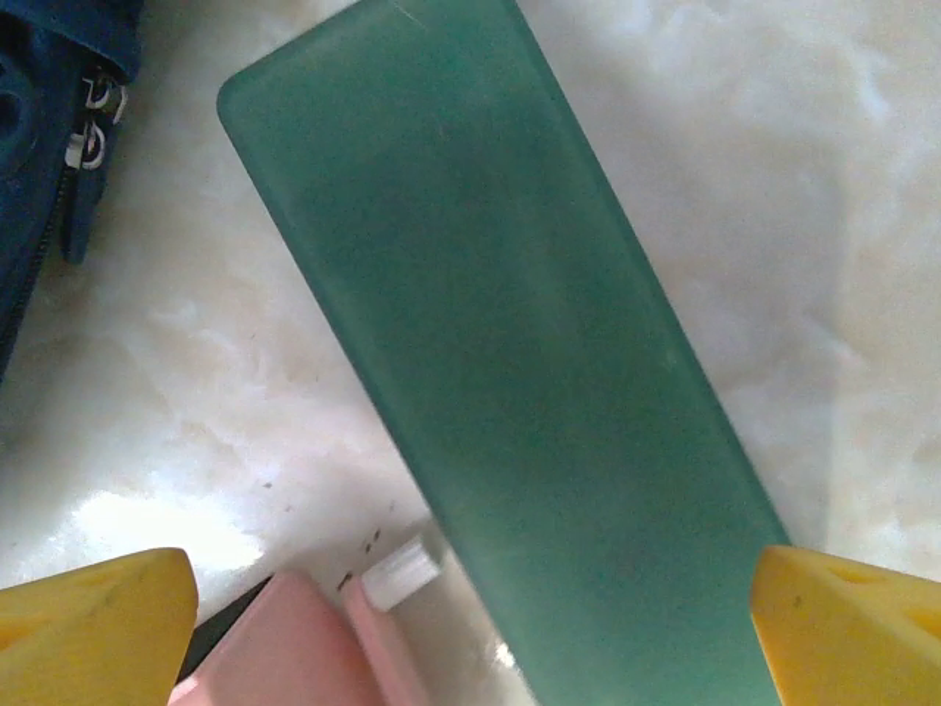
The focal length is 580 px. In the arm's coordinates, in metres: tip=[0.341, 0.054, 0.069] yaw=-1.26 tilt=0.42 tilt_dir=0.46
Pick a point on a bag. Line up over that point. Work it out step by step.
Bag: pixel (69, 52)
Going straight down, the gripper lands at: (484, 508)
Error right in the picture ≈ -0.081 m
Error up in the picture ≈ 0.094 m
Picture right, in the arm's axes = (cos(yaw), sin(yaw)) = (cos(-1.26), sin(-1.26)) = (0.306, -0.952)
Picture up, in the arm's axes = (-sin(yaw), cos(yaw)) = (0.952, 0.306)
Move = error right * picture right + error up * picture up = -0.081 * (0.306, -0.952) + 0.094 * (0.952, 0.306) = (0.065, 0.106) m
New position = tip + move = (0.341, 0.054) + (0.065, 0.106) = (0.406, 0.160) m
Length of the move = sqrt(0.065^2 + 0.106^2) = 0.124 m
Already lined up (within 0.02 m)? 0.124 >= 0.02, so no
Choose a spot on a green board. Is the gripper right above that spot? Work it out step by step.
Green board: pixel (413, 147)
Going straight down, the gripper lands at: (484, 508)
Error right in the picture ≈ -0.014 m
Error up in the picture ≈ 0.079 m
Picture right, in the arm's axes = (cos(yaw), sin(yaw)) = (cos(-1.26), sin(-1.26)) = (0.306, -0.952)
Picture up, in the arm's axes = (-sin(yaw), cos(yaw)) = (0.952, 0.306)
Move = error right * picture right + error up * picture up = -0.014 * (0.306, -0.952) + 0.079 * (0.952, 0.306) = (0.071, 0.038) m
New position = tip + move = (0.341, 0.054) + (0.071, 0.038) = (0.412, 0.092) m
Length of the move = sqrt(0.071^2 + 0.038^2) = 0.081 m
Lined up (within 0.02 m)? 0.081 >= 0.02, so no
